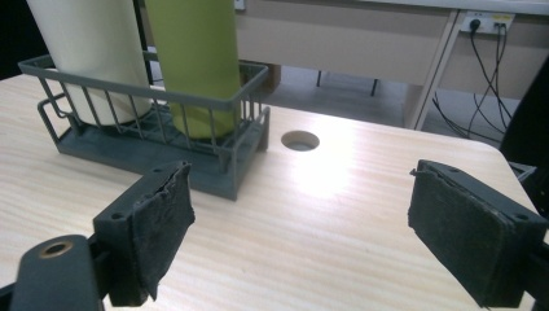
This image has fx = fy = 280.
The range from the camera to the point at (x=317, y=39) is 145 cm.
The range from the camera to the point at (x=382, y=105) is 198 cm.
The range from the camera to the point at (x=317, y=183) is 30 cm.
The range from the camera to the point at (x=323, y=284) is 21 cm.
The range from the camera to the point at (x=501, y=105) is 125 cm.
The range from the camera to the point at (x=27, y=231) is 24 cm.
